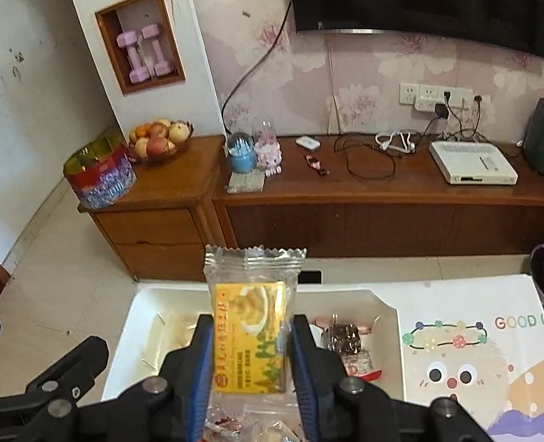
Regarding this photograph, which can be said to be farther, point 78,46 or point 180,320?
point 78,46

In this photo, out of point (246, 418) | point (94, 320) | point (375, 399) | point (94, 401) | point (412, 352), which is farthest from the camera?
point (94, 320)

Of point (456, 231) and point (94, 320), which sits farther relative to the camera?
point (94, 320)

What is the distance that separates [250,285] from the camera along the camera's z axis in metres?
0.110

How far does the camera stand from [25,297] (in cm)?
132.7

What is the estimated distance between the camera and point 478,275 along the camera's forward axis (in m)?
1.126

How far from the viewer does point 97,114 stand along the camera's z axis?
91.64 inches

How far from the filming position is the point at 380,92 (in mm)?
1142

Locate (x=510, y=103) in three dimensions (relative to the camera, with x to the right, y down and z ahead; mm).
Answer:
(1046, -525, 1037)

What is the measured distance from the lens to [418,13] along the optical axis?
840 millimetres

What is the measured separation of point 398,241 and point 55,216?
2.059 meters

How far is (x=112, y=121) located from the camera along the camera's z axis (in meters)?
2.548

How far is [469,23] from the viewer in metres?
0.814

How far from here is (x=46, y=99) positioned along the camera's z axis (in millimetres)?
1744

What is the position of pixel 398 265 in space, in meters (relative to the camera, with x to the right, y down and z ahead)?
(0.520, 0.176, 1.230)

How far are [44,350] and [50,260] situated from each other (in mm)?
602

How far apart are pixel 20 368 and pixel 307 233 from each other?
4.735 feet

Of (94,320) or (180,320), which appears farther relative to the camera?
(94,320)

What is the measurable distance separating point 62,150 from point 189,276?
5.307 feet

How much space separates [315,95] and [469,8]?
718mm

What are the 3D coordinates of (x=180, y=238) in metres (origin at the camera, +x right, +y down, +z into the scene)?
(-0.318, 0.059, 1.075)

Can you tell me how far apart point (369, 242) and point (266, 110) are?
66.5cm

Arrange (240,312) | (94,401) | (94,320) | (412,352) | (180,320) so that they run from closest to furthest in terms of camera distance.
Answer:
(240,312)
(412,352)
(180,320)
(94,401)
(94,320)
